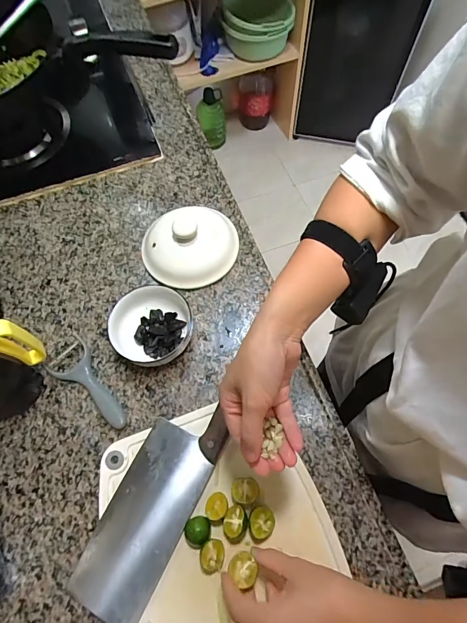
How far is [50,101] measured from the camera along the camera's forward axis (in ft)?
2.388

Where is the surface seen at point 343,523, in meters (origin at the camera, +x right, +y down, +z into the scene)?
(0.130, 0.252, 0.418)

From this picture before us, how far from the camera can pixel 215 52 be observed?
4.760 ft

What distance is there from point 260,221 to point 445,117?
1468 millimetres

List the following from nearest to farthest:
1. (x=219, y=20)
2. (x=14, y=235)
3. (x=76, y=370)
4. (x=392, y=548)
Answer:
1. (x=392, y=548)
2. (x=76, y=370)
3. (x=14, y=235)
4. (x=219, y=20)

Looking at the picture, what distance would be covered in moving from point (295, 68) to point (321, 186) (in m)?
0.530

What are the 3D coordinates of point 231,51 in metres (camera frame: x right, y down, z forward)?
(-0.007, -1.094, 1.486)

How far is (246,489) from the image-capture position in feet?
1.361

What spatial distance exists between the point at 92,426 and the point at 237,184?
58.68 inches

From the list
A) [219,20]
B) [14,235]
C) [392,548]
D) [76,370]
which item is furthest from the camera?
[219,20]

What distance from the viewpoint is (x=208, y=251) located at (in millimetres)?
554

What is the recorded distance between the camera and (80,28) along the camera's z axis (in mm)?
834

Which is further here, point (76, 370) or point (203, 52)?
point (203, 52)

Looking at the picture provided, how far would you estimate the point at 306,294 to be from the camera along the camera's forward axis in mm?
322

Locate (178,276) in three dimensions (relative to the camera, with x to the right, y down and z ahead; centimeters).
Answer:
(-8.5, -5.4, 54.5)

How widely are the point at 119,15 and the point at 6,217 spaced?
691 millimetres

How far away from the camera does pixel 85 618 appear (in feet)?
1.274

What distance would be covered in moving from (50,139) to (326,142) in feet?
4.904

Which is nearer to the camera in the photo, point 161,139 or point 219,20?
point 161,139

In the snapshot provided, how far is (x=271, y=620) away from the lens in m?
0.299

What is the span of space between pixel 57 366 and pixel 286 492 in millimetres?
358

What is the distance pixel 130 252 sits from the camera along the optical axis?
0.589 m
